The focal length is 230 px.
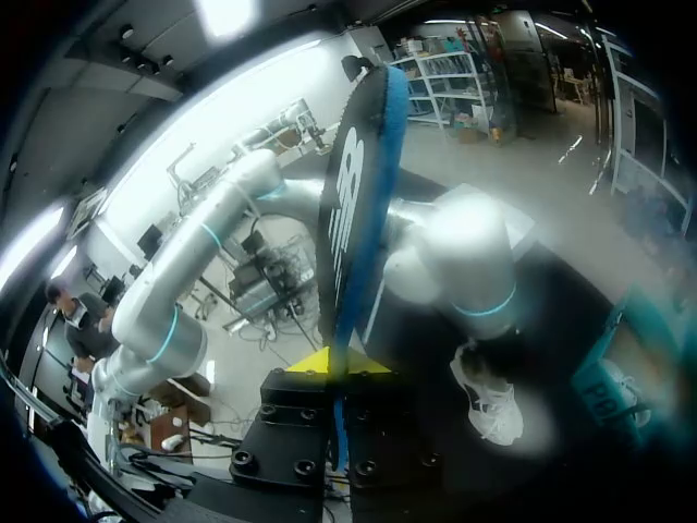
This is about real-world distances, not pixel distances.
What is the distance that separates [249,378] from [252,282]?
0.843 meters

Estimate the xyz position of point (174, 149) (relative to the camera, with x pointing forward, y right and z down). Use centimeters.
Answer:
(291.9, -297.0, -204.0)

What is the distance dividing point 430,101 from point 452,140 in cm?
129.6

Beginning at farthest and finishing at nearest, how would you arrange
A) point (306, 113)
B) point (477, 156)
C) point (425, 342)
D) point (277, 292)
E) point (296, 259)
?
point (477, 156)
point (296, 259)
point (277, 292)
point (306, 113)
point (425, 342)

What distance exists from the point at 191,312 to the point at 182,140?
2963 millimetres

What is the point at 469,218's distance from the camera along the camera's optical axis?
7.78 inches

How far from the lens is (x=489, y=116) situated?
7.654 feet

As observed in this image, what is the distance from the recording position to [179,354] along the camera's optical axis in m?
0.294

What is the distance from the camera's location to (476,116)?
248.0 cm

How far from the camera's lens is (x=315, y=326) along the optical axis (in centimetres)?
176.3

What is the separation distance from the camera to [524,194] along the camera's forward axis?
1702 millimetres

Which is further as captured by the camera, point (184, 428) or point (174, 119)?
point (174, 119)

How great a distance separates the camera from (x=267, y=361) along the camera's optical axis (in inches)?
67.62

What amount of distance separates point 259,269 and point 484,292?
1.961 meters

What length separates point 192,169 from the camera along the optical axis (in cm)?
331.0

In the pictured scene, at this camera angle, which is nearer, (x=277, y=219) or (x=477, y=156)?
(x=477, y=156)

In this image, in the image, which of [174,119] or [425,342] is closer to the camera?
[425,342]

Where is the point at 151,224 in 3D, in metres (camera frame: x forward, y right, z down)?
(3.711, -4.141, -0.857)

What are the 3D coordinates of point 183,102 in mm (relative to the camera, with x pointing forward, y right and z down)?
(2524, -2743, -2802)

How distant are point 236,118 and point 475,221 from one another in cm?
437.3

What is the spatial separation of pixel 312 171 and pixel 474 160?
212.1 centimetres

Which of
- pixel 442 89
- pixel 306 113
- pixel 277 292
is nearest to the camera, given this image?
pixel 306 113

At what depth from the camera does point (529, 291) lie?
1.664 feet
